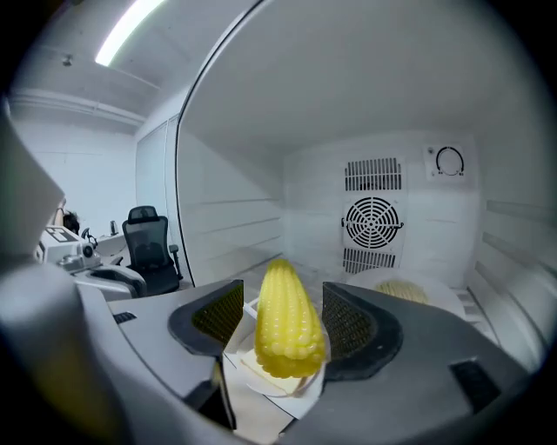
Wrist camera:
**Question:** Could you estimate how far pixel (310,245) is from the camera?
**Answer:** 10.1 in

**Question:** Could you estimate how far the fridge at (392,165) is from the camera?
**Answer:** 5.7 in

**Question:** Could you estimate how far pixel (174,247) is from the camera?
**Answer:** 39.7 in

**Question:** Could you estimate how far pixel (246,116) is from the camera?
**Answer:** 4.9 in

